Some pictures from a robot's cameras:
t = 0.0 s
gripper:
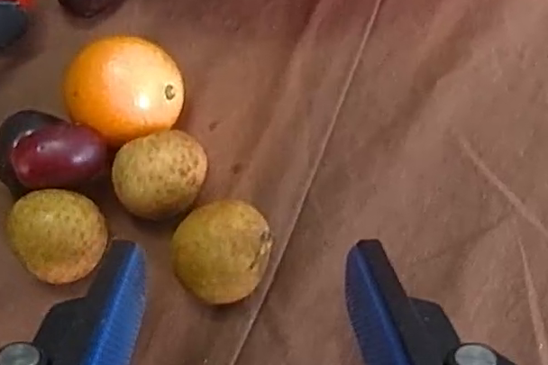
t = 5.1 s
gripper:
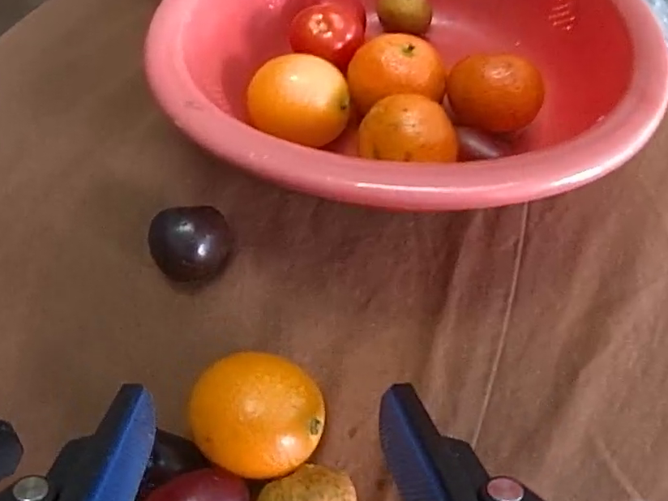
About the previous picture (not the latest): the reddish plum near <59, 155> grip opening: 1.8cm
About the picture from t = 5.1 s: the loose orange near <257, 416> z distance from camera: 12.1cm
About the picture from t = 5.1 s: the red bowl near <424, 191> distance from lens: 11.0cm
